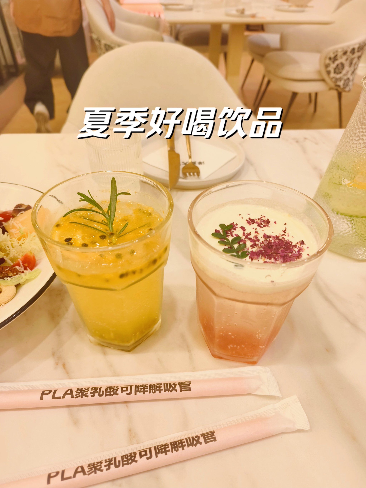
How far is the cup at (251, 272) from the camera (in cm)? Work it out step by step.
Edge pixels: (255, 181), (255, 363)
Physical size ≈ 13.5 cm
Apparent size = 363 - 181 = 182 px
Focal length ≈ 320 px
Depth = focal length × physical size / apparent size = 320 × 13.5 / 182 = 23.7 cm
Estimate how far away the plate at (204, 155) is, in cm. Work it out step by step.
Edge pixels: (142, 150), (243, 164)
Physical size ≈ 16.1 cm
Apparent size = √((243 - 142)² + (164 - 150)²) = 102 px
Depth = focal length × physical size / apparent size = 320 × 16.1 / 102 = 50.5 cm
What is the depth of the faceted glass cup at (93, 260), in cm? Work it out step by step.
Edge pixels: (104, 171), (105, 346)
Physical size ≈ 13.3 cm
Apparent size = √((105 - 104)² + (346 - 171)²) = 175 px
Depth = focal length × physical size / apparent size = 320 × 13.3 / 175 = 24.3 cm
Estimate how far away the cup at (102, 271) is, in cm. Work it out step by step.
Edge pixels: (106, 171), (107, 346)
Physical size ≈ 13.3 cm
Apparent size = √((107 - 106)² + (346 - 171)²) = 175 px
Depth = focal length × physical size / apparent size = 320 × 13.3 / 175 = 24.3 cm
